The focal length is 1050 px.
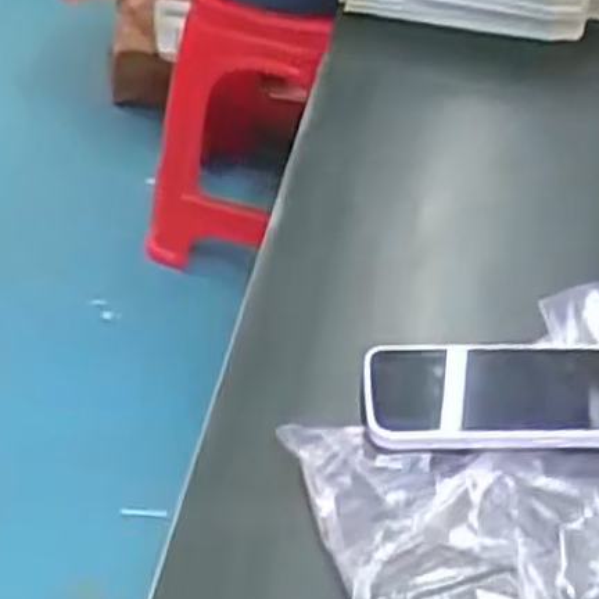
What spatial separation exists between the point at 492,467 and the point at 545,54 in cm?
49.6

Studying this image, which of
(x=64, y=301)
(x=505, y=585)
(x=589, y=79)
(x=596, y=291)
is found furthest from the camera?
(x=64, y=301)

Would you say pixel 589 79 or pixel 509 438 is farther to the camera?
pixel 589 79

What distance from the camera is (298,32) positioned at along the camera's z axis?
1.480 meters

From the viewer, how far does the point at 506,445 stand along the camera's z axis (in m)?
0.557

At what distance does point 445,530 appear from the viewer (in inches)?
20.40

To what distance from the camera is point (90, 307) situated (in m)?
1.742

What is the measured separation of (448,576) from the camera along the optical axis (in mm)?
501

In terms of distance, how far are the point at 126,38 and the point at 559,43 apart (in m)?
1.308

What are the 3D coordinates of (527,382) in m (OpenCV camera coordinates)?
(0.132, 0.048, 0.605)

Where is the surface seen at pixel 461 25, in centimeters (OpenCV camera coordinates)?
(14.3, -24.3, 92.5)

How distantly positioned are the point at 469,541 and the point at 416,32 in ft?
1.815

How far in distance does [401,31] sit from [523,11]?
4.34 inches

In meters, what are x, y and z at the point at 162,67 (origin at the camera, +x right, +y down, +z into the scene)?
(-0.235, -0.402, 1.833)

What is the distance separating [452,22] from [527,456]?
0.497m

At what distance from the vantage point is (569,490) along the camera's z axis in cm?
54.1

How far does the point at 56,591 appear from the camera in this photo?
5.027ft

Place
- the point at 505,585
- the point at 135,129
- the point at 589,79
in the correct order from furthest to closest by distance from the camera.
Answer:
the point at 135,129 → the point at 589,79 → the point at 505,585

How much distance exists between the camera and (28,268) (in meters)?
1.790

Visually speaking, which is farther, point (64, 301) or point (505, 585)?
point (64, 301)

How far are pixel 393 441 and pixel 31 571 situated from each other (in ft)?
3.788

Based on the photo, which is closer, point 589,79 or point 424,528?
point 424,528

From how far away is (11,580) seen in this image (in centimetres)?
158.3
